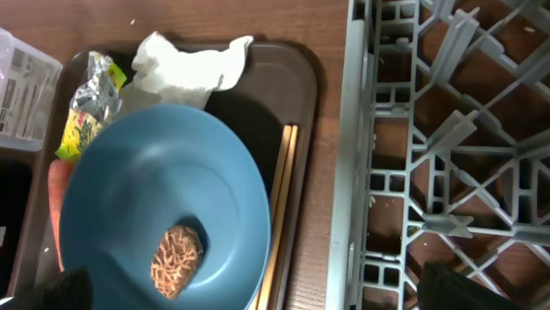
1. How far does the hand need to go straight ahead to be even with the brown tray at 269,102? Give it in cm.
21.7 cm
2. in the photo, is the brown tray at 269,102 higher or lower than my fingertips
higher
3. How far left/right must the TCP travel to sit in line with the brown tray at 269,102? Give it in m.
right: 0.011 m
